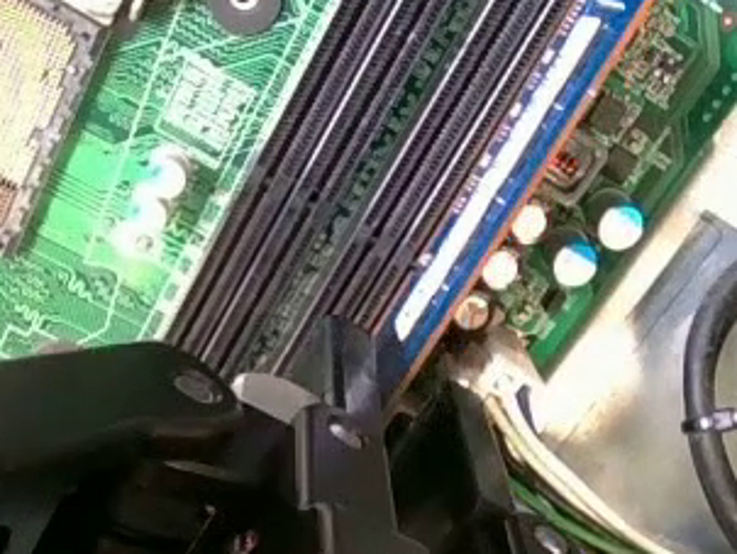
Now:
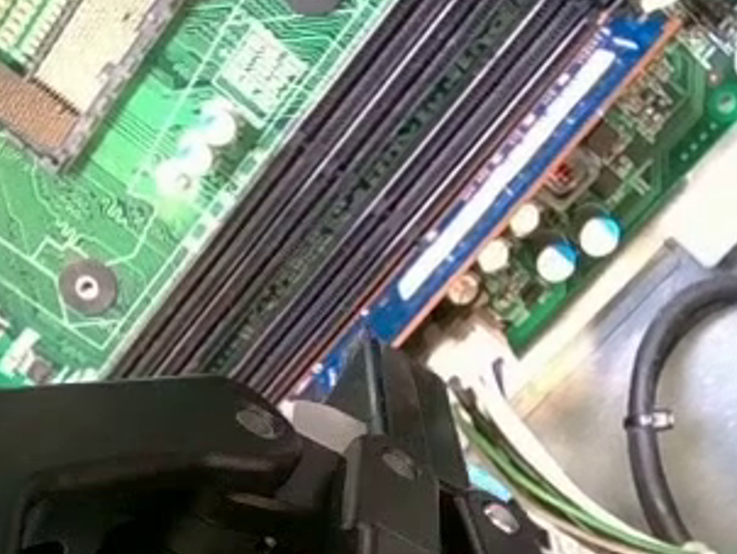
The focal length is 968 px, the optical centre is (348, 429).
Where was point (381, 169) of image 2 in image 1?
[360, 191]
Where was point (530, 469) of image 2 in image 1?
[576, 512]
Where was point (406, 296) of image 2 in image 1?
[406, 331]
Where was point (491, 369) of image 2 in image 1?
[516, 400]
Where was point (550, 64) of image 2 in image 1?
[530, 41]
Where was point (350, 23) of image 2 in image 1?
[294, 34]
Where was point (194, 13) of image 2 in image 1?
[120, 55]
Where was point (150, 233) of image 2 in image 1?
[118, 302]
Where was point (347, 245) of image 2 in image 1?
[335, 282]
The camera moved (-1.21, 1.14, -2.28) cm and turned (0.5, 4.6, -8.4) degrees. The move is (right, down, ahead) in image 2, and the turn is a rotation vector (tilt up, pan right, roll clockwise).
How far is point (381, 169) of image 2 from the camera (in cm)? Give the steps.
Match in image 1: (360, 191)
Lens distortion: small
Without the rotation = (360, 191) rotated by (-0.5, -4.6, 8.4) degrees = (317, 198)
Shift in x = 317 - 381 = -64 px
Pixels from centre = 317 - 348 = -31 px
Depth = (focal length · move right - pixels from centre · move ahead) / shift = (968 · (-1.21) - (-31) · (-2.28)) / (-64) = (-1171.28 - 70.68) / (-64) = -1241.96 / (-64) = 19.4 cm
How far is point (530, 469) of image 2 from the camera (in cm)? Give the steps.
Match in image 1: (576, 512)
Lens distortion: small
Without the rotation = (576, 512) rotated by (-0.5, -4.6, 8.4) degrees = (481, 546)
Shift in y = 546 - 469 = 77 px
Pixels from centre = 546 - 429 = 117 px
Depth = (focal length · move down - pixels from centre · move ahead) / shift = (968 · 1.14 - 117 · (-2.28)) / 77 = (1103.52 - (-266.76)) / 77 = 1370.28 / 77 = 17.8 cm
